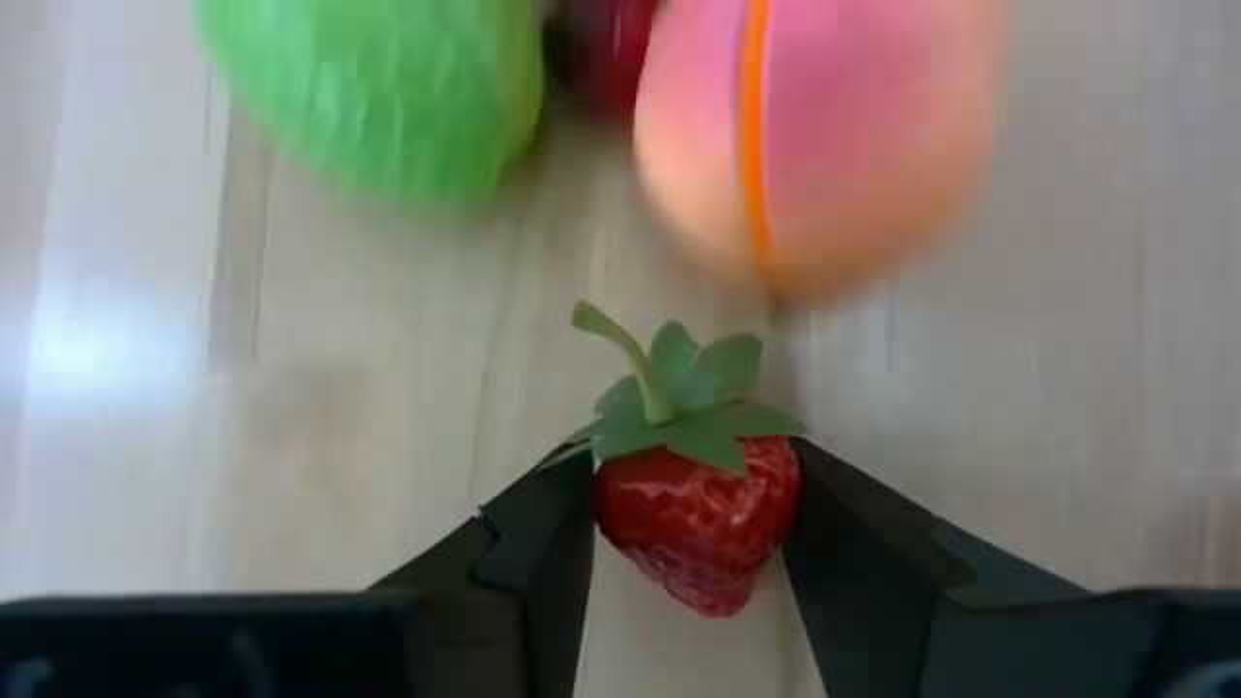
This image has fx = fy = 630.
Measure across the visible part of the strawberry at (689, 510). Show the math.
True span ~ 4.5 cm
Opposite edges: (689, 336), (689, 605)
Span in pixels = 605 - 336 = 269 px
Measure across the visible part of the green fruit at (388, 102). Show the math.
True span ~ 4.8 cm
Opposite edges: (243, 102), (541, 102)
Span in pixels = 541 - 243 = 298 px
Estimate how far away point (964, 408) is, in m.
0.108
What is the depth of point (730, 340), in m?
0.113
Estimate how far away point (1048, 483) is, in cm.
10.5
